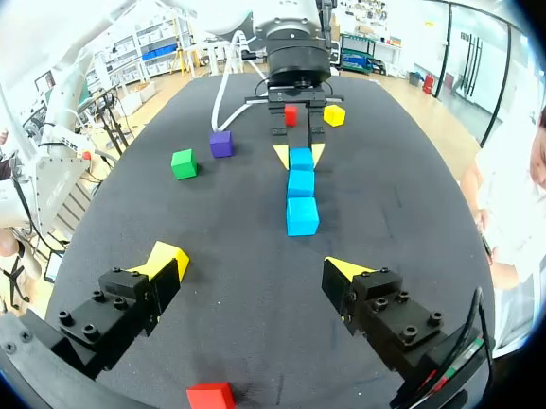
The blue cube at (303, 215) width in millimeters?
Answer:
I'd put it at 32 millimeters.
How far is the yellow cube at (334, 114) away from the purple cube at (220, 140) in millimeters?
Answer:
214 millimeters or so.
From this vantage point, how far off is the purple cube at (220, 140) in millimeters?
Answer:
That's 289 millimeters.
